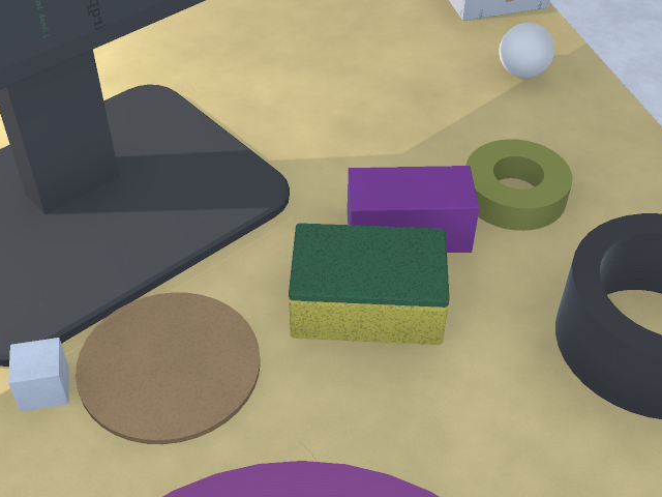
Of the monitor at (70, 181) and the coaster at (168, 368), the camera is closer to the coaster.
Of the box at (416, 200) and point (437, 63), the camera is closer to the box at (416, 200).
Of point (333, 259) and point (652, 69), the camera is closer to point (333, 259).
Of point (193, 60) and point (184, 368), the camera is closer to point (184, 368).
Of point (647, 289) and point (278, 468), the camera is closer to point (278, 468).
